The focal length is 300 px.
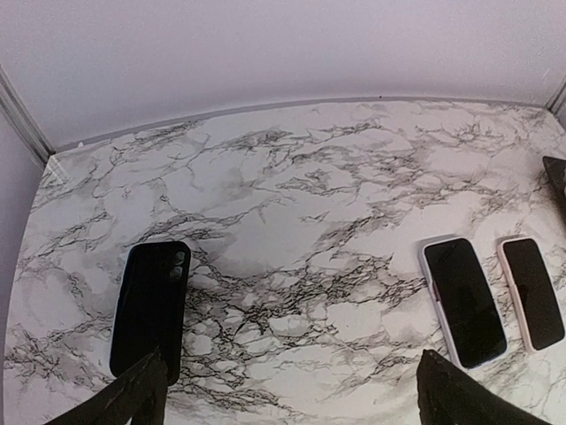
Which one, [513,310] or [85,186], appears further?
[85,186]

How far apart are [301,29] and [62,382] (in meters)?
0.558

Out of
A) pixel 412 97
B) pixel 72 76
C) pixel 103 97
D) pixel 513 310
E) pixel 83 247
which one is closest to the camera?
pixel 513 310

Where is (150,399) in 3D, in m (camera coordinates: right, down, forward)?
(-0.046, 0.060, 0.079)

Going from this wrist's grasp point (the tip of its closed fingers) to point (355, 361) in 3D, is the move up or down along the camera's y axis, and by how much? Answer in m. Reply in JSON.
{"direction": "down", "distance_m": 0.086}

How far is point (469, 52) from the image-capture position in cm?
42.9

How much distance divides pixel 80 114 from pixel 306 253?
0.448 meters

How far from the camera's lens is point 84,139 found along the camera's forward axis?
436 mm

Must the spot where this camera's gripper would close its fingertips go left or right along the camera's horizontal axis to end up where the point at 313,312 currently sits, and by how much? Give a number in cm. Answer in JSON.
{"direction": "right", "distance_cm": 2.4}

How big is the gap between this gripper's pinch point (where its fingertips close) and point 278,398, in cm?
19.1

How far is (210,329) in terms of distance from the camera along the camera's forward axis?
0.279 m

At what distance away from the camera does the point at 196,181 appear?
37.7 cm

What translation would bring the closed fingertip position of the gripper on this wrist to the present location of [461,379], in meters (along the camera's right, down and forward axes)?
(0.049, -0.007, -0.026)

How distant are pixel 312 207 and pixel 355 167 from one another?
0.088m

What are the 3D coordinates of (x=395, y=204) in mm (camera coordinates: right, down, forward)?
(135, -17, 360)

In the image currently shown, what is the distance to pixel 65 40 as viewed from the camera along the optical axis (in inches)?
11.83

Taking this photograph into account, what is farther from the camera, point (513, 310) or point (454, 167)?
point (454, 167)

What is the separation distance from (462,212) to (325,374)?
10.61 inches

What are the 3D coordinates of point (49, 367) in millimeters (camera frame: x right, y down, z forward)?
(-278, 174, 240)

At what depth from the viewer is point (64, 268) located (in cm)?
30.8

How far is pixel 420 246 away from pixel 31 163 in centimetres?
64.9

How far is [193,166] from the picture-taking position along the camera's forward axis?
39.2cm

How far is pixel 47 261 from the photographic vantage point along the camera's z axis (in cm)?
31.1

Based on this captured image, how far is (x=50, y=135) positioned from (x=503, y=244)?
0.756 meters

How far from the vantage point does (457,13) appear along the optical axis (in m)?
0.364

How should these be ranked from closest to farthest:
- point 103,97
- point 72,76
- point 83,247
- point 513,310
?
point 513,310 → point 83,247 → point 72,76 → point 103,97

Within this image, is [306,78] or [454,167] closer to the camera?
[454,167]
